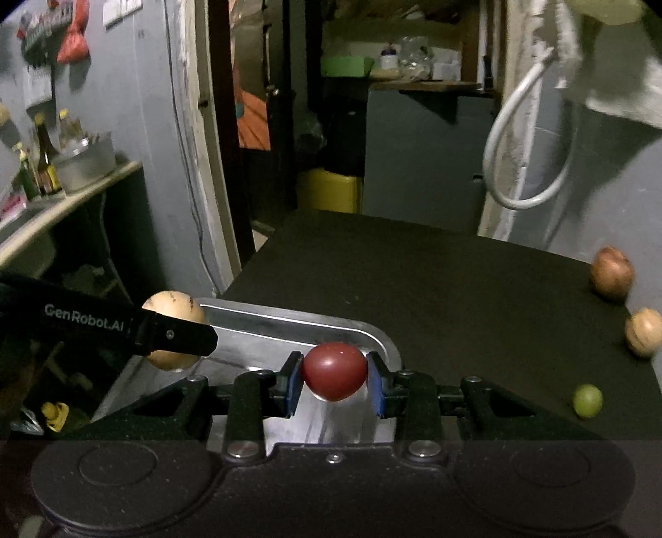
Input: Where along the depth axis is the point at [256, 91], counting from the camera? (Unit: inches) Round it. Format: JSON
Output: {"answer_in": 49}
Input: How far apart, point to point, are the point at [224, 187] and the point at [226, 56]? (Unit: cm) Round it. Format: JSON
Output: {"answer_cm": 38}
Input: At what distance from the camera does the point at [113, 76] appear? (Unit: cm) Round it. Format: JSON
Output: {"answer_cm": 56}
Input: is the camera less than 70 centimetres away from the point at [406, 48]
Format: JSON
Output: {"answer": false}
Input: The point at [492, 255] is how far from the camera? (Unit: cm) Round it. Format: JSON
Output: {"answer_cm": 35}
